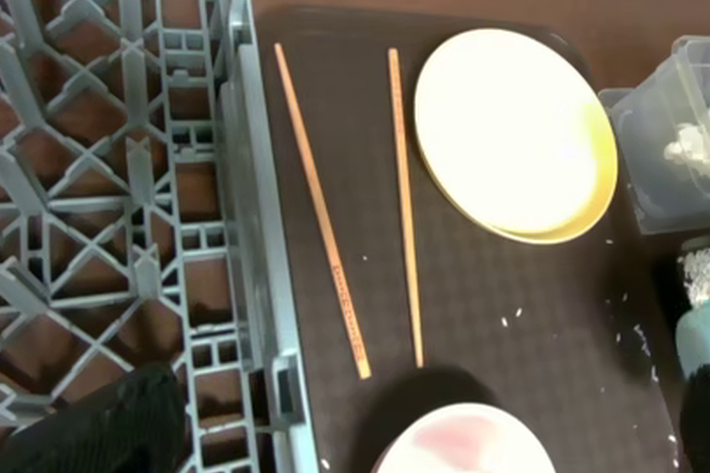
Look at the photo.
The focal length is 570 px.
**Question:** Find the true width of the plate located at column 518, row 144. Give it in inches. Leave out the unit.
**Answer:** 7.3

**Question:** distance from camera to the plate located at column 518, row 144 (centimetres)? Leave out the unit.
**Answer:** 46.6

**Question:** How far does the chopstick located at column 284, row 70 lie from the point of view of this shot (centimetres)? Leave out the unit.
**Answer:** 40.3

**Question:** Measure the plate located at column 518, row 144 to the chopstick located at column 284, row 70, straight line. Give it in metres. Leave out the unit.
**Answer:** 0.192

